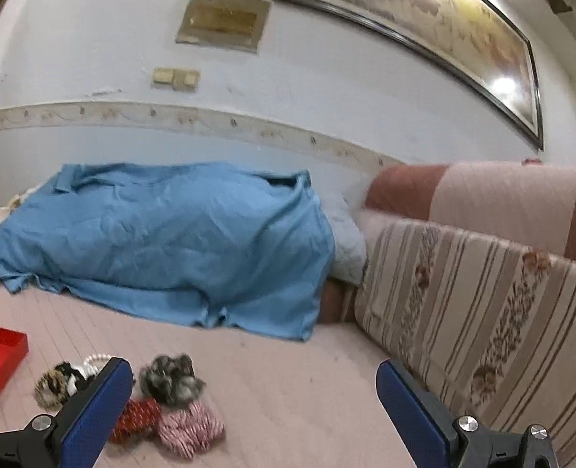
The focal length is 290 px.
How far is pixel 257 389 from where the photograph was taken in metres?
0.43

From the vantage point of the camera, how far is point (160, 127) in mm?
933

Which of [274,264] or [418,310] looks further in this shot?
[274,264]

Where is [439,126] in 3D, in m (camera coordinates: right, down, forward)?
(0.743, -0.542, 1.220)

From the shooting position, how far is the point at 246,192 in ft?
2.69

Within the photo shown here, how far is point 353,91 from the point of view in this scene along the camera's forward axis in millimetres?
1096

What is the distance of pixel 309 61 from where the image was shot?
1036 mm

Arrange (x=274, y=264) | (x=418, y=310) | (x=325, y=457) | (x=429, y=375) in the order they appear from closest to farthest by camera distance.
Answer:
1. (x=325, y=457)
2. (x=429, y=375)
3. (x=418, y=310)
4. (x=274, y=264)

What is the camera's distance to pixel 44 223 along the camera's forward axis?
2.029ft

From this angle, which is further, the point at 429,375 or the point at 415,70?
the point at 415,70

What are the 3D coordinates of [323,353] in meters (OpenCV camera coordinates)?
(0.084, 0.265, 0.614)

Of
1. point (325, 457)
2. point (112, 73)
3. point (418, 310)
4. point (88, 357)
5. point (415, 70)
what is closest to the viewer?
point (325, 457)

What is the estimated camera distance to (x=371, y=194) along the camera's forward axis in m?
1.11

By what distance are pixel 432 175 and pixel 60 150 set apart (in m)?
1.29

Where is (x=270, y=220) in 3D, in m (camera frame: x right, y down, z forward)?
(-0.045, -0.036, 0.753)

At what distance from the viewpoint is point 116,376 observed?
3.16 inches

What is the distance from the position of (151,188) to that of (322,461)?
0.84 m

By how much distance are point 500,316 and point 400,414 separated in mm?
422

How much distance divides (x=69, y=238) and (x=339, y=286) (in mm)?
769

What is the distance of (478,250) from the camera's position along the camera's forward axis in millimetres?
452

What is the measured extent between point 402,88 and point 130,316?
53.61 inches

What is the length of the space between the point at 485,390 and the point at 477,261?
0.733 feet

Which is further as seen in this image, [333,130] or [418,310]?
[333,130]
